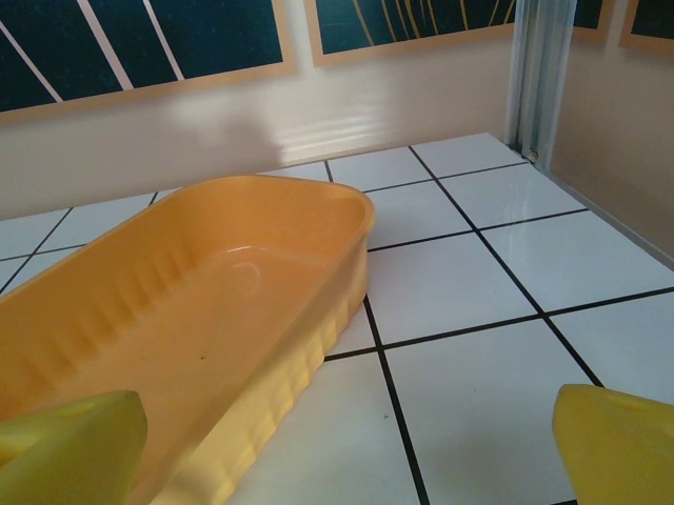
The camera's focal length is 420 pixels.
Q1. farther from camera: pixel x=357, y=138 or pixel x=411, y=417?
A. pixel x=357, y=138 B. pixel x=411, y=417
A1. A

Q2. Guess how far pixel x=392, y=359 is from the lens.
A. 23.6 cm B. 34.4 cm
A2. A

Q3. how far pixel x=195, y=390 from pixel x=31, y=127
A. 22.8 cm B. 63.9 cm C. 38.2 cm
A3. C

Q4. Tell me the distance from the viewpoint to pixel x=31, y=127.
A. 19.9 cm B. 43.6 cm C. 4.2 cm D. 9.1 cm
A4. B

